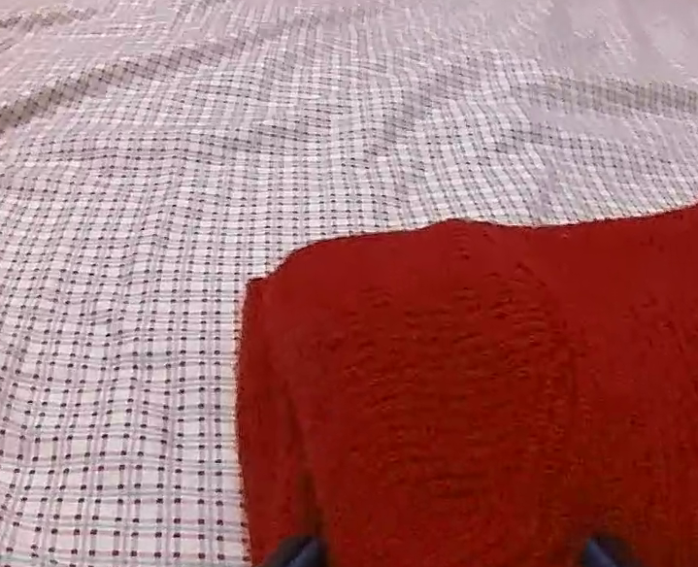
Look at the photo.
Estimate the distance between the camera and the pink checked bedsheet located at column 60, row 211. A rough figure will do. Roughly 14 inches
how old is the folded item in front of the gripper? Its age can't be told from the photo.
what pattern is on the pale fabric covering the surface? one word Checked
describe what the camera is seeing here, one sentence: A folded red knitted item lies on a wrinkled, pale checked sheet, with two dark gripper tips at the bottom edge.
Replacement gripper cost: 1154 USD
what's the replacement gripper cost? 1154 USD
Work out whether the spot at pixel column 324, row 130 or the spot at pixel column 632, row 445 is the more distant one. The spot at pixel column 324, row 130
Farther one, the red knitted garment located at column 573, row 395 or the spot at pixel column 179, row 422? The spot at pixel column 179, row 422
